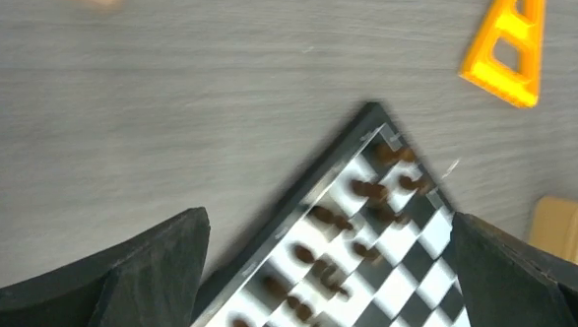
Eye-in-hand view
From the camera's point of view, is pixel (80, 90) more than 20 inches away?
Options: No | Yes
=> No
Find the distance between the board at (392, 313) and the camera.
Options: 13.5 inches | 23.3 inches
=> 13.5 inches
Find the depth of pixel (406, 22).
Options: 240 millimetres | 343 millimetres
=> 343 millimetres
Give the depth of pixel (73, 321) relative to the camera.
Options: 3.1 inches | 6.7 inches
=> 3.1 inches
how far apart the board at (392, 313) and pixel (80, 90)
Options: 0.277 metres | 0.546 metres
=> 0.277 metres
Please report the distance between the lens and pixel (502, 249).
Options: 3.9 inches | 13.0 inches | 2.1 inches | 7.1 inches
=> 3.9 inches
